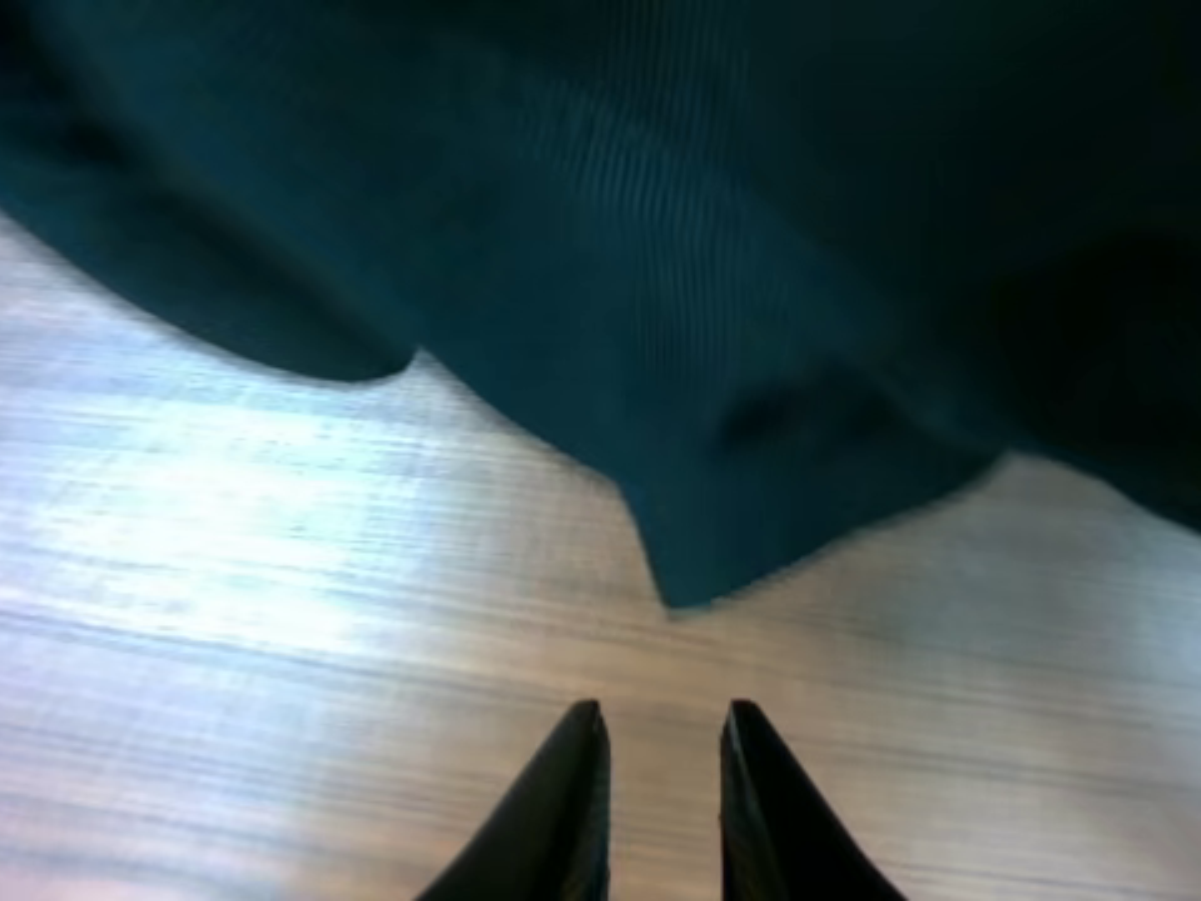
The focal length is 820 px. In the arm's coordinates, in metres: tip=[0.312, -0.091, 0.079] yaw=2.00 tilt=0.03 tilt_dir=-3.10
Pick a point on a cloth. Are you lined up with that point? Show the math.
Cloth: at (824, 249)
Where the gripper would land: (663, 455)
Gap right in the picture ~ 0.031 m
Gap up in the picture ~ 0.042 m
Picture right, in the arm's axes = (cos(yaw), sin(yaw)) = (cos(2.00), sin(2.00)) = (-0.416, 0.909)
Picture up, in the arm's axes = (-sin(yaw), cos(yaw)) = (-0.909, -0.416)
Move = gap right * picture right + gap up * picture up = 0.031 * (-0.416, 0.909) + 0.042 * (-0.909, -0.416) = (-0.051, 0.011) m
Target = tip + move = (0.312, -0.091) + (-0.051, 0.011) = (0.261, -0.080) m
Length of the move = sqrt((-0.051)**2 + 0.011**2) = 0.052 m
Lined up (within 0.02 m)? 0.052 >= 0.02, so no
